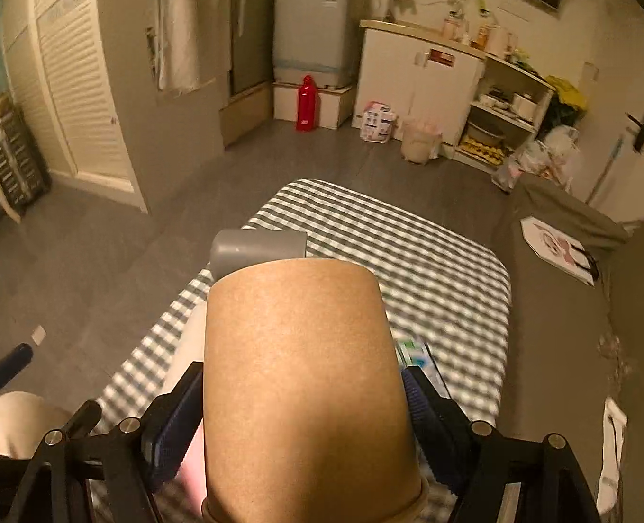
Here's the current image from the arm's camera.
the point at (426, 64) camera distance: 141 centimeters.
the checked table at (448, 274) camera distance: 39 centimeters.
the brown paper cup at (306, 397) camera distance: 7 centimeters.
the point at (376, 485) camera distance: 6 centimeters.
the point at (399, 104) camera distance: 167 centimeters.
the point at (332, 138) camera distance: 178 centimeters.
